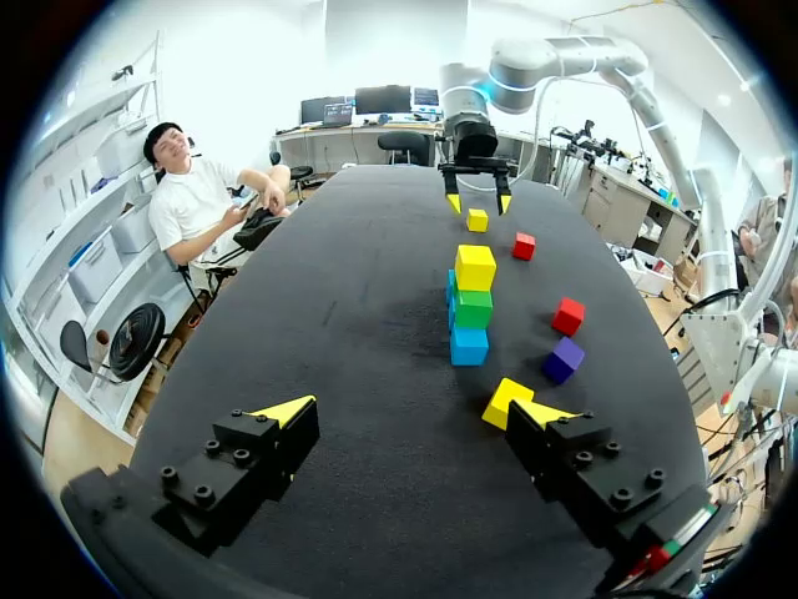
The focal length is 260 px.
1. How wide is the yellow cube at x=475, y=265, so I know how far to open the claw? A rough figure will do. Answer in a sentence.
A gripper closing on the yellow cube at x=475, y=265 needs an opening of about 4 cm.
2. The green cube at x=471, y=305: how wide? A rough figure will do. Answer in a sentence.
The physical width of the green cube at x=471, y=305 comes out to 3 cm.
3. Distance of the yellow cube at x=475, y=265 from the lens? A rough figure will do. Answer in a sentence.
The distance from the camera to the yellow cube at x=475, y=265 is 22 cm.
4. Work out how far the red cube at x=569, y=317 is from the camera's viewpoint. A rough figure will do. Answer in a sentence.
The distance from the camera to the red cube at x=569, y=317 is 26 cm.
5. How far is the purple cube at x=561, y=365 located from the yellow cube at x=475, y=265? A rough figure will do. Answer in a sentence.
distance from the purple cube at x=561, y=365 to the yellow cube at x=475, y=265 is roughly 13 cm
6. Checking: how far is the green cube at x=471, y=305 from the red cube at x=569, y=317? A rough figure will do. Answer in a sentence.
The distance separating the green cube at x=471, y=305 and the red cube at x=569, y=317 is roughly 14 cm.
